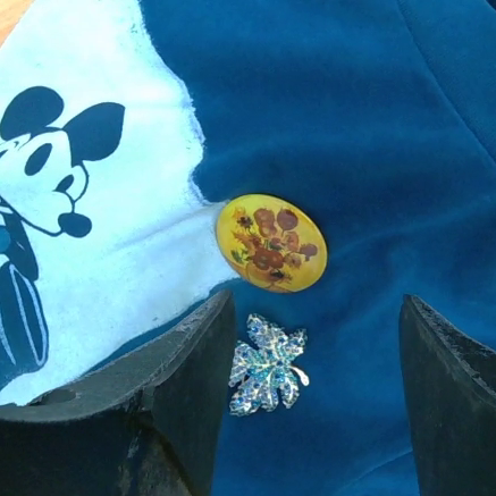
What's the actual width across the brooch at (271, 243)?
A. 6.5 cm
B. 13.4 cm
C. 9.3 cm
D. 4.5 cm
D
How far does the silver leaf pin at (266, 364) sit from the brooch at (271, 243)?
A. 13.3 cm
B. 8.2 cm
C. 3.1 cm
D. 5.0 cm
D
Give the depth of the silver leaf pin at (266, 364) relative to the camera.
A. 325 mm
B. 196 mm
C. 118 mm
B
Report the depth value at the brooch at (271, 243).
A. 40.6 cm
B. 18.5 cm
B
